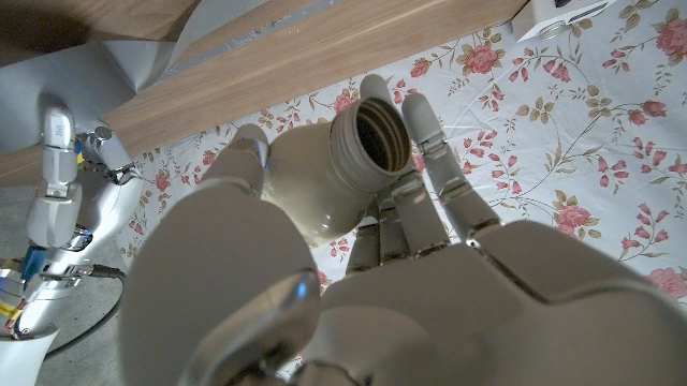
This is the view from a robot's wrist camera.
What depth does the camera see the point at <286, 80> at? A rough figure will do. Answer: Around 48 centimetres
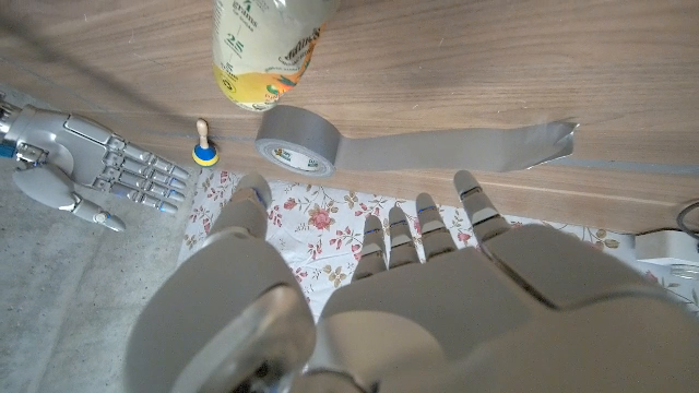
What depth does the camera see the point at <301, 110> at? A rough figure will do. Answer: Around 34 centimetres
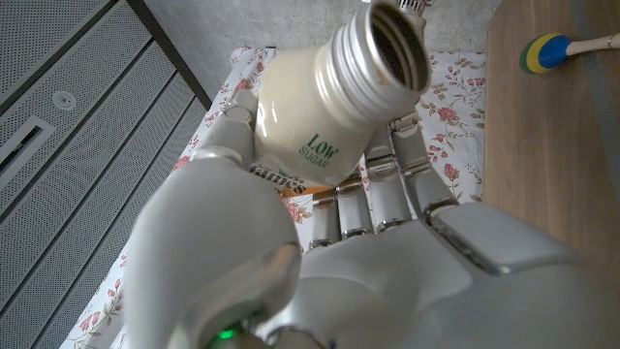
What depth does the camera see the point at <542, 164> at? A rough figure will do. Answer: Around 36 centimetres
